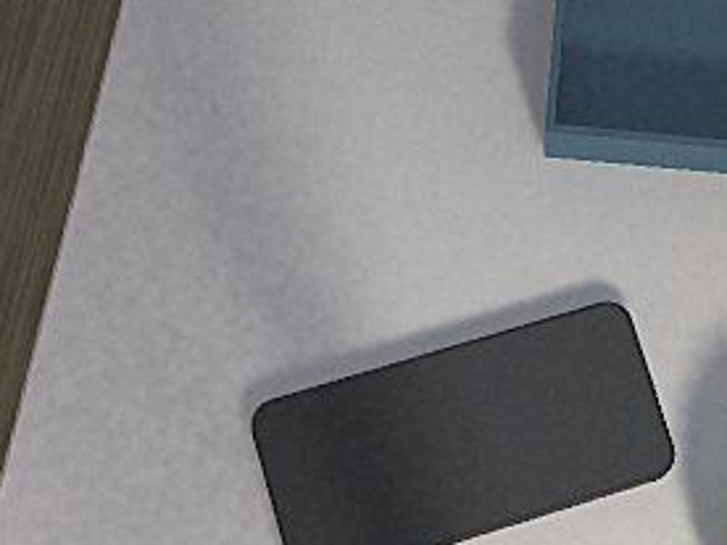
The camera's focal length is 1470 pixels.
How far from the spot at (383, 380) is the phone located at (459, 443)? 0.038 metres.
Distance of the phone located at (459, 443) from the lens? 0.558 metres.
Looking at this photo, is the spot at (472, 451) or the spot at (25, 288) farther from where the picture was taken? The spot at (25, 288).
What's the straight distance from the spot at (154, 269) over to the spot at (335, 485)? 0.113 metres.
